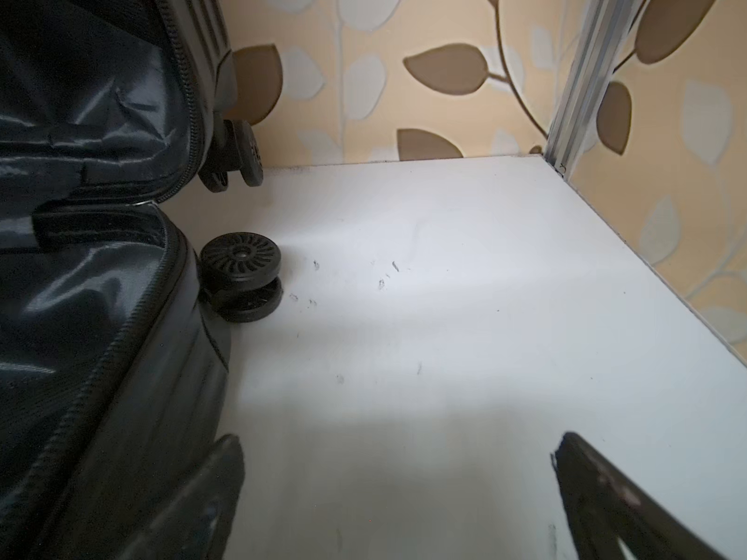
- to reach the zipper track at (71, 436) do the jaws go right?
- No.
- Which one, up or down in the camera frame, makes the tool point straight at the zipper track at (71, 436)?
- Up.
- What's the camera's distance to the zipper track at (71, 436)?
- 0.085m.
